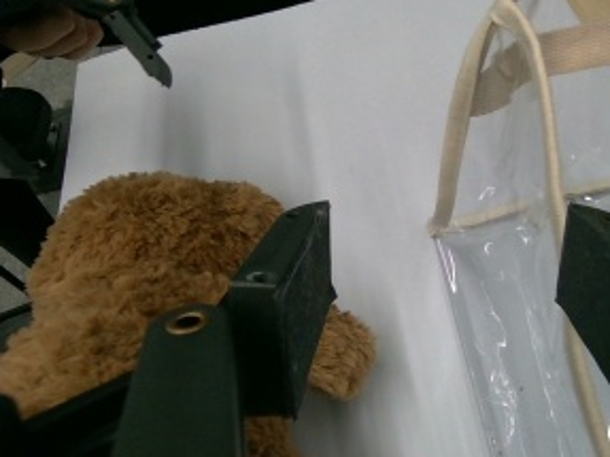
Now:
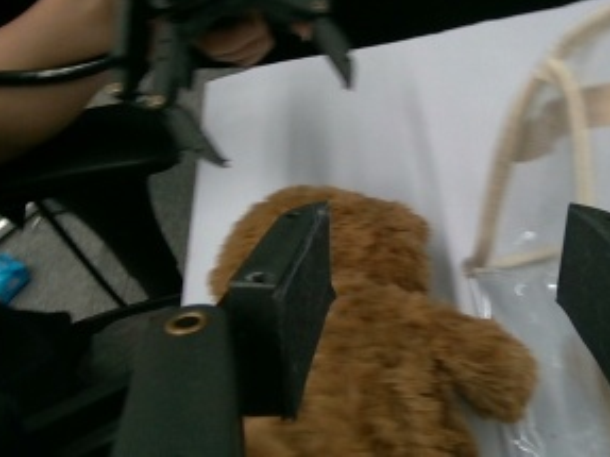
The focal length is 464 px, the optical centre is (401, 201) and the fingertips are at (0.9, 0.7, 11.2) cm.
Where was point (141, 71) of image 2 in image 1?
out of view
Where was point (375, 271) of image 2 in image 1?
[190, 259]
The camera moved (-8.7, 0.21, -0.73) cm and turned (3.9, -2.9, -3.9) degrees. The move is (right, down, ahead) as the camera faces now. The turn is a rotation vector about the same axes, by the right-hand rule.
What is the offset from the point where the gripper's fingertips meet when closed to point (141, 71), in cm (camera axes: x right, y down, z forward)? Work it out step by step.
In image 1: out of view, so can't triangulate
Estimated depth ≈ 26.1 cm
Right of the camera ≈ -14.8 cm
Down from the camera ≈ -7.4 cm
From the fingertips = (right, down, depth) - fingertips = (-14.8, -7.4, 26.1) - (0.9, 0.7, 11.2) = (-15.7, -8.1, 14.9) cm
Is that point where the fingertips would close? no
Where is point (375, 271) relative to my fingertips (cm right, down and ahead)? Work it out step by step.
In image 1: (190, 259)
Lens distortion: small
With the camera's turn undone = (190, 259) rotated by (-3.9, 2.9, 3.9) degrees = (211, 276)
Shift in x = 211 - 375 = -164 px
Pixels from centre = 211 - 401 = -190 px
Depth = (focal length * move right - pixels from centre * move ahead) / shift = (464 * (-8.7) - (-190) * (-0.73)) / (-164) = (-4036.8 - 138.7) / (-164) = -4175.5 / (-164) = 25.5 cm
Right of the camera = (x - centre x) * depth / focal length = (375 - 401) * 25.5 / 464 = -1.4 cm
Down from the camera = (y - centre y) * depth / focal length = (271 - 201) * 25.5 / 464 = 3.8 cm
From the fingertips = (right, down, depth) - fingertips = (-1.4, 3.8, 25.5) - (0.9, 0.7, 11.2) = (-2.3, 3.1, 14.3) cm
Is that point where the fingertips would close? no
